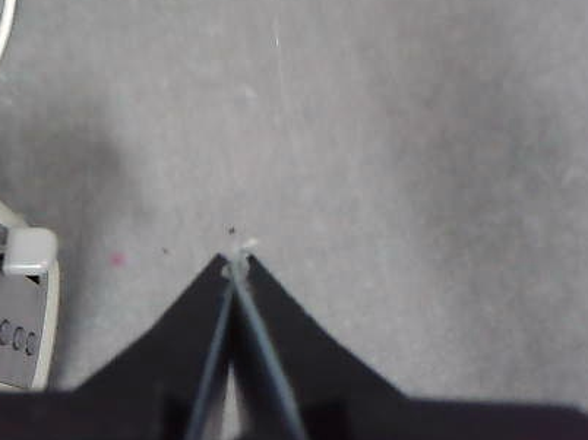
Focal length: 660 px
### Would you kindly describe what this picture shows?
A dark gripper reaches over a scuffed grey surface, with part of a pale device visible at the left edge.

### left or right of the gripper, the point at column 25, row 252?
left

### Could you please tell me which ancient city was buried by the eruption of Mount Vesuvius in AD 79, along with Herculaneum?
Pompeii

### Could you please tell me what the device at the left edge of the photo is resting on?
A flat grey surface

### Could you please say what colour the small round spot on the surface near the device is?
Pink

### distance camera the point at column 25, row 252
Measure in centimeters.
37 centimeters

